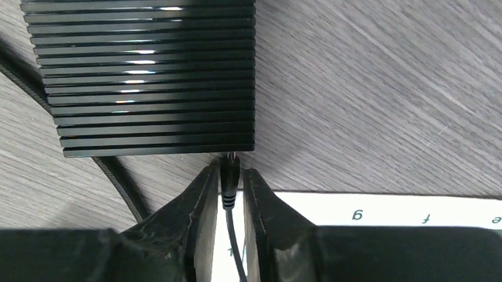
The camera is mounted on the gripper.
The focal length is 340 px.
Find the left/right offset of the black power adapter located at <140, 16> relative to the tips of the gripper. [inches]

0.9 inches left.

